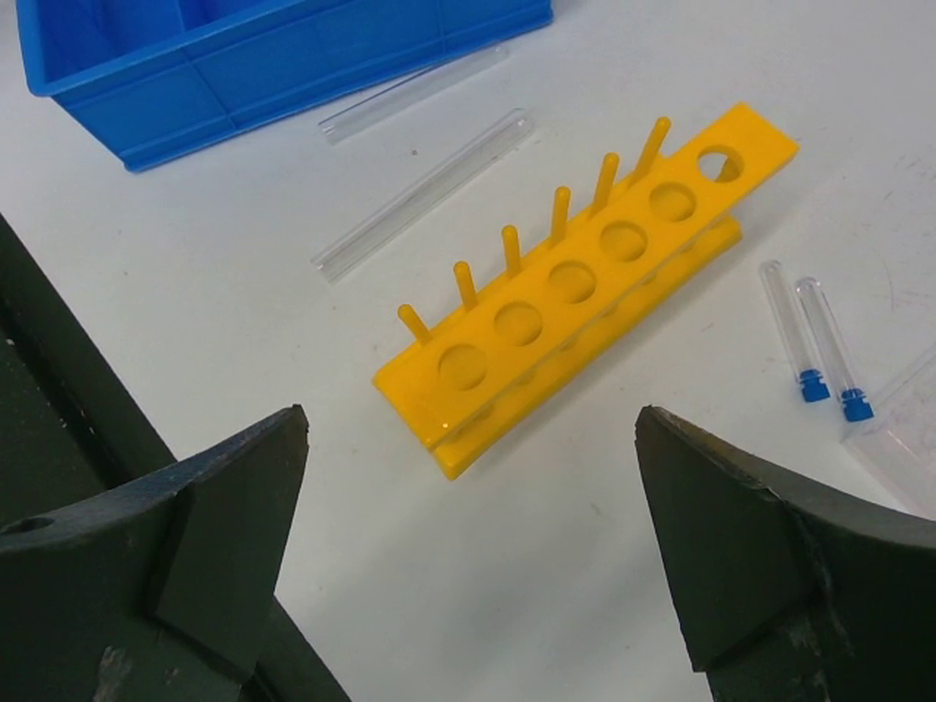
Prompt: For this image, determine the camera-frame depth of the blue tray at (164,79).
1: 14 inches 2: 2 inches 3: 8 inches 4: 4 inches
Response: 1: 14 inches

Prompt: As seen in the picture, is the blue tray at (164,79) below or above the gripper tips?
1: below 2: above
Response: 2: above

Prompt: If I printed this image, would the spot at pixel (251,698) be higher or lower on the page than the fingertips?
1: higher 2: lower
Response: 2: lower

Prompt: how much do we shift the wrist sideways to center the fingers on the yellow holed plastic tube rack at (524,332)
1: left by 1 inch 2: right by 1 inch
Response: 2: right by 1 inch

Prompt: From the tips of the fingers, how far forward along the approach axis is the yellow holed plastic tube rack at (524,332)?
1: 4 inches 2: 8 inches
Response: 1: 4 inches

